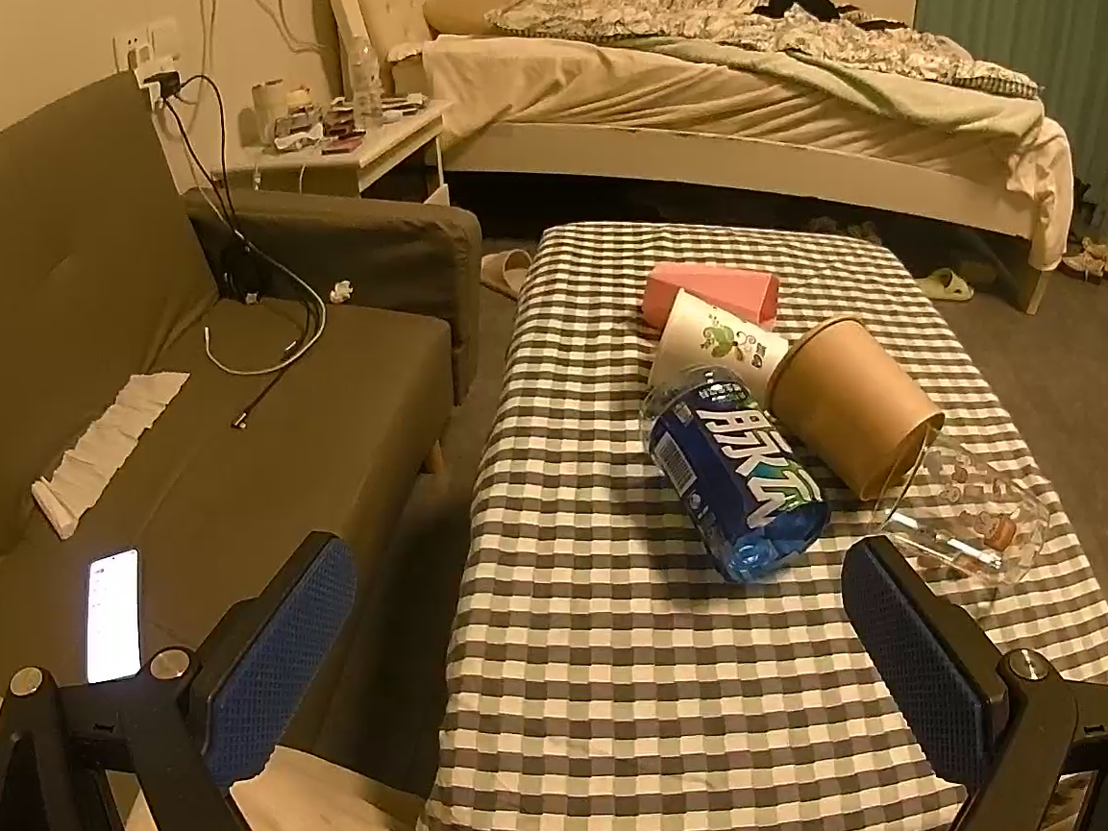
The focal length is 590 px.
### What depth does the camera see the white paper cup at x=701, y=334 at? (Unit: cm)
36.5

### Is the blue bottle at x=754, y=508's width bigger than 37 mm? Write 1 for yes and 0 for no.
1

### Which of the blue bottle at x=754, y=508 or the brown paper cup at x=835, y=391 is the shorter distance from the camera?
blue bottle

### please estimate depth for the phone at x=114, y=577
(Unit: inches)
17.4

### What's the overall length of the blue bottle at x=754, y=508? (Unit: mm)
112

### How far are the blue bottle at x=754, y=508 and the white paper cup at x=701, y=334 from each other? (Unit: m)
0.138

